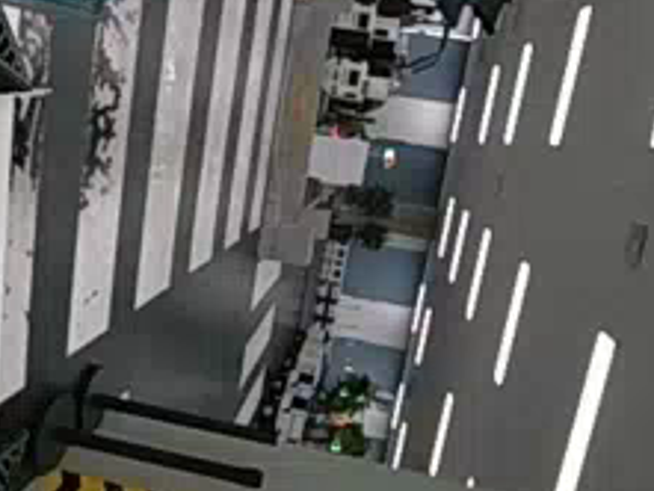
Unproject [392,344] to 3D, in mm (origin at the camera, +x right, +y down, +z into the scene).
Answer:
(1190, 1882, 12305)

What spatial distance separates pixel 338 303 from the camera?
495.90 inches

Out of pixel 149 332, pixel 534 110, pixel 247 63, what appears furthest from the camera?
pixel 534 110

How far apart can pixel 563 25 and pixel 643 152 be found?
3185 mm

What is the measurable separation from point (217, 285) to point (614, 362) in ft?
9.42

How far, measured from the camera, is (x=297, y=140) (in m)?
7.34

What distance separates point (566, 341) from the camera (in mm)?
4923

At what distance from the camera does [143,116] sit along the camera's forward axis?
294.0 centimetres

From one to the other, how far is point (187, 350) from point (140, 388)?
0.96 m

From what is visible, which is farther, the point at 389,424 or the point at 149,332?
the point at 389,424

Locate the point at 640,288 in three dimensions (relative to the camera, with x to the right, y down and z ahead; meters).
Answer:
(1.788, 0.251, 3.889)

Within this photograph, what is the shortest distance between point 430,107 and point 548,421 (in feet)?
26.46

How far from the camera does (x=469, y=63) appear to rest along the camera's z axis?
1153.5 cm

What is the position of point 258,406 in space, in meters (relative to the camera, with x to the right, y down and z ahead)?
(-0.998, 2.330, 9.157)

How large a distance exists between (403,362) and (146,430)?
9499mm

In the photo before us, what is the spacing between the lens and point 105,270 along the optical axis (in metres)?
2.80

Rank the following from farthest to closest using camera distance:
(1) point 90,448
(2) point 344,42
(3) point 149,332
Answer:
(2) point 344,42, (3) point 149,332, (1) point 90,448

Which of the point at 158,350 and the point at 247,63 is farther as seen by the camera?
the point at 247,63

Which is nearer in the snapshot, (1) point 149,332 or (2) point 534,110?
(1) point 149,332

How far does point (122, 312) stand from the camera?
3.12 metres

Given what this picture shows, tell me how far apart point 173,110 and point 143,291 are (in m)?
0.97

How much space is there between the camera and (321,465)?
3.07 m

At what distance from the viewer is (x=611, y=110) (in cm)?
499.8
